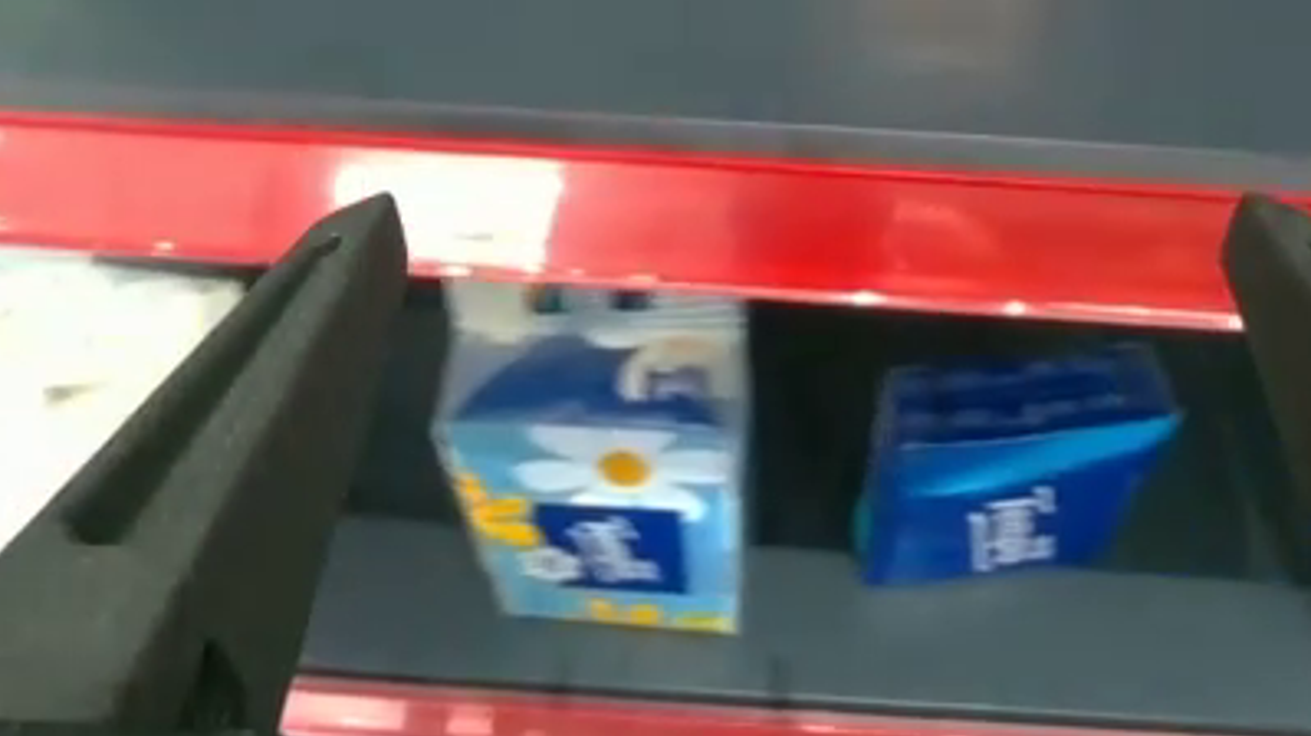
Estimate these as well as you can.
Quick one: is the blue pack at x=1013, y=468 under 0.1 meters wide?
No.
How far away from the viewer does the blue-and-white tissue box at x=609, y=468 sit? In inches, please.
Around 20.2 inches.
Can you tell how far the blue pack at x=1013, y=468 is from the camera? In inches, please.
Around 22.3 inches.
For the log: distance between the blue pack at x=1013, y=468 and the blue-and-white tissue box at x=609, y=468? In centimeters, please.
Around 21.3 centimeters.
